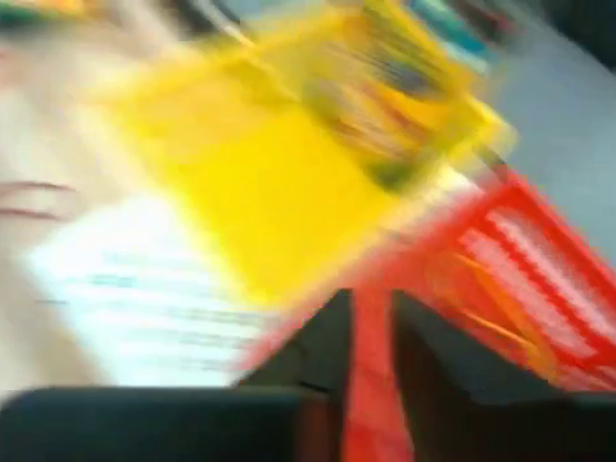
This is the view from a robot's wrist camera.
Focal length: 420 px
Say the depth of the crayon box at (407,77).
0.179 m
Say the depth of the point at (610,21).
1.725 m
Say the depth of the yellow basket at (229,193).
0.223 m
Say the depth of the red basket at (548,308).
0.206 m
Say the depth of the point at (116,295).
0.196 m
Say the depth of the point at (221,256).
0.207 m
